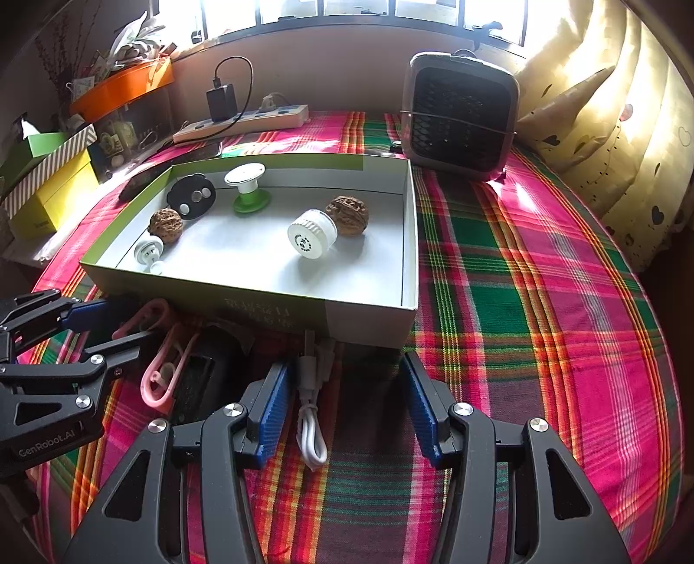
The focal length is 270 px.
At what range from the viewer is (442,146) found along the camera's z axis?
0.227 m

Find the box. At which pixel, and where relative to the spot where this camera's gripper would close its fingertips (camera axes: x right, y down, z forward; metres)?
(269, 312), offset (-0.037, -0.026, -0.008)

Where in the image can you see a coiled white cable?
(310,421)

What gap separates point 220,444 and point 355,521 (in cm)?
7.0

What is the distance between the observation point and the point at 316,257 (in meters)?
0.165

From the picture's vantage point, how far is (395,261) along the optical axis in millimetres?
168

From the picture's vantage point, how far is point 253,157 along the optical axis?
0.208 metres

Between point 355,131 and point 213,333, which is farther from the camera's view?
point 355,131

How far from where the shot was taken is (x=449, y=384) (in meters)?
0.120

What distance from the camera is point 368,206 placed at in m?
0.206

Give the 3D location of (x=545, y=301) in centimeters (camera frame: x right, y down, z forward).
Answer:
(14.1, 0.7, 15.0)

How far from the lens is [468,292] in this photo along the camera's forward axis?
0.509 feet

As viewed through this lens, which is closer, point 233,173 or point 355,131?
point 233,173

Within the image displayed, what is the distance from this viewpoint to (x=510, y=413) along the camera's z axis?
0.107m

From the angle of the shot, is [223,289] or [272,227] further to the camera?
[272,227]

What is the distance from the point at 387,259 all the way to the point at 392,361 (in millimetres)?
68

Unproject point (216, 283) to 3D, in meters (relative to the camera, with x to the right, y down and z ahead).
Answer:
(-0.058, -0.003, 0.111)

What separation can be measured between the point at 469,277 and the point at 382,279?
0.060m

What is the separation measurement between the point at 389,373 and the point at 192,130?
1.656 feet

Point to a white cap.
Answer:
(312, 234)
